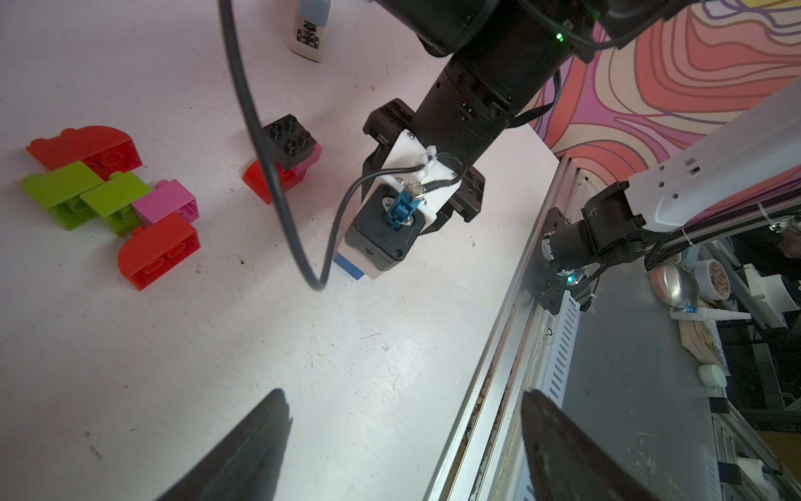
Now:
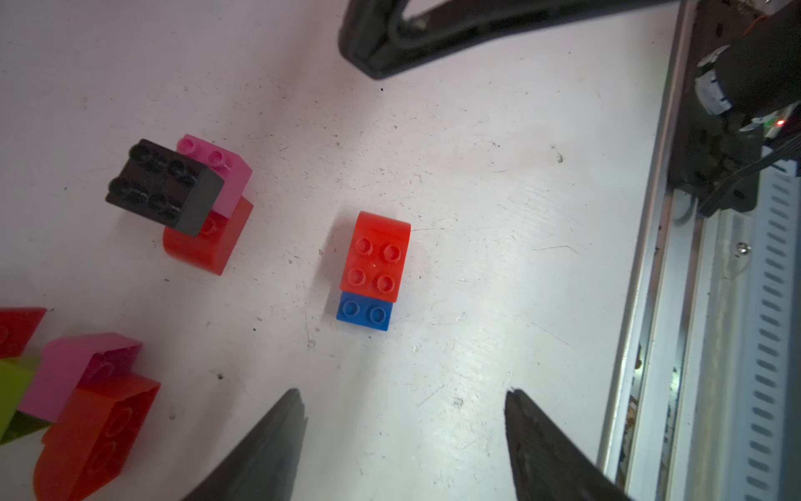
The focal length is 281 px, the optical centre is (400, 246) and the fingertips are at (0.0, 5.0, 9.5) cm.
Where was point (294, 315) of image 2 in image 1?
[304, 249]
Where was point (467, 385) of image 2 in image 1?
[393, 339]
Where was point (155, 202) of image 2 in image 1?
[284, 144]
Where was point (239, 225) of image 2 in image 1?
[293, 184]
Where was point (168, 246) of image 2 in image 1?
[251, 171]
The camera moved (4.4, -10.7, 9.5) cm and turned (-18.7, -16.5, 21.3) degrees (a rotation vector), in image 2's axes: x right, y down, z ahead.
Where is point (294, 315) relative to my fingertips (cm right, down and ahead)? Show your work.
In image 1: (304, 249)
Lens distortion: small
Without the rotation = (304, 249) rotated by (18.7, 16.5, -21.3) degrees = (376, 178)
Shift in y = 178 − 315 = -137 px
Pixels from centre = 178 − 246 = -68 px
Depth = (focal length × move down − pixels from centre × move ahead) ÷ shift = (281 × (-10.7) − (-68) × 9.5) ÷ (-137) = (-3006.7 − (-646)) ÷ (-137) = -2360.7 ÷ (-137) = 17.2 cm
Right of the camera ≈ -6.5 cm
Down from the camera ≈ 3.9 cm
From the fingertips = (right, down, depth) − fingertips = (-6.5, 3.9, 17.2) − (0.0, 5.0, 9.5) = (-6.5, -1.1, 7.7) cm
Is that point where the fingertips would close? no
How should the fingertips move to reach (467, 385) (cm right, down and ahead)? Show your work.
In image 1: (393, 339)
Lens distortion: small
Without the rotation = (393, 339) rotated by (18.7, 16.5, -21.3) degrees = (491, 229)
Shift in y = 229 − 385 = -156 px
Pixels from centre = 229 − 246 = -17 px
Depth = (focal length × move down − pixels from centre × move ahead) ÷ shift = (281 × (-10.7) − (-17) × 9.5) ÷ (-156) = (-3006.7 − (-161.5)) ÷ (-156) = -2845.2 ÷ (-156) = 18.2 cm
Right of the camera ≈ 4.3 cm
Down from the camera ≈ 8.4 cm
From the fingertips = (right, down, depth) − fingertips = (4.3, 8.4, 18.2) − (0.0, 5.0, 9.5) = (4.3, 3.4, 8.7) cm
Is that point where the fingertips would close? no
